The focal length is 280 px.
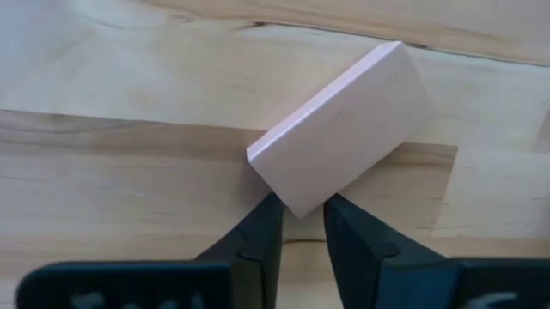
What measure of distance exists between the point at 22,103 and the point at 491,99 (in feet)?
0.577

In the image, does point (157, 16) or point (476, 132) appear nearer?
point (157, 16)

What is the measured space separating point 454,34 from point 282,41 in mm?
70

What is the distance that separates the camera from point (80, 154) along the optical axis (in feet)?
0.301

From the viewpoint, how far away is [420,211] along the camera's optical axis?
0.131 meters

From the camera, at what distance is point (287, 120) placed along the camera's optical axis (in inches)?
3.84

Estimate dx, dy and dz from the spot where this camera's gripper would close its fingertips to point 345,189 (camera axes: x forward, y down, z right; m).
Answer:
(0.008, -0.004, 0.017)

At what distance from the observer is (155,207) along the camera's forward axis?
0.102 m

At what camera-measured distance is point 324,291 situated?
13.2 centimetres

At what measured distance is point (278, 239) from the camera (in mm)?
84

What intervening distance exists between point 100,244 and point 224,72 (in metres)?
0.077

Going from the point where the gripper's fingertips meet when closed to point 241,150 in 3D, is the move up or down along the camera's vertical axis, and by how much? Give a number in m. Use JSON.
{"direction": "up", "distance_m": 0.020}

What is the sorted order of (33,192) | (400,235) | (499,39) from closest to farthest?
1. (400,235)
2. (33,192)
3. (499,39)

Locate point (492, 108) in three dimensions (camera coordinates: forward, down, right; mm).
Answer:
(123, -21, 94)

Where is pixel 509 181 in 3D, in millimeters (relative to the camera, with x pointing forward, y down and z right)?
(138, 13, 114)

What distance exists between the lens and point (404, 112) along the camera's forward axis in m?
0.096

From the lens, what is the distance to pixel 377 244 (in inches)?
2.57

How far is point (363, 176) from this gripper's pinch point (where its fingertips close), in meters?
0.028

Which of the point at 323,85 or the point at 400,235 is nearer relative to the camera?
the point at 400,235

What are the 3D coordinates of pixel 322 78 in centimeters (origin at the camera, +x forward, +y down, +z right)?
(10.3, -2.8, 1.5)

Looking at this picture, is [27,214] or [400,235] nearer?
[400,235]

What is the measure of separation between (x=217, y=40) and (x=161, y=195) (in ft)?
0.190

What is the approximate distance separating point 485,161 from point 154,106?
0.145 meters

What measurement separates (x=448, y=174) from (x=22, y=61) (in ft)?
0.539

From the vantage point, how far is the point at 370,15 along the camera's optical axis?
100mm

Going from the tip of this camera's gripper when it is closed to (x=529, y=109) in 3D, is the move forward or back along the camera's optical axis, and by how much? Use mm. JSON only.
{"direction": "forward", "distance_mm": 18}

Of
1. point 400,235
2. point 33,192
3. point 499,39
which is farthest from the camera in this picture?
point 499,39
